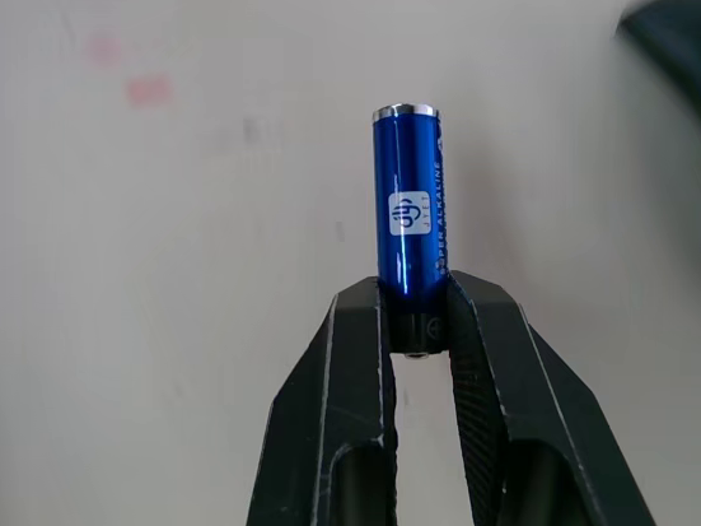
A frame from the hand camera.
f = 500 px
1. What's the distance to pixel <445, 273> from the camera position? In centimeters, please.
9.5cm.
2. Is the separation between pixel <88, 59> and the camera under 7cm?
Nope.
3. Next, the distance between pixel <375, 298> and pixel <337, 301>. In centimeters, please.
0.7cm.
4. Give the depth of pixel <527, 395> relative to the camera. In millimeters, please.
62mm.
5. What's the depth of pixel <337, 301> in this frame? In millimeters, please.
87mm.
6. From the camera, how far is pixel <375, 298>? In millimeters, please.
87mm.
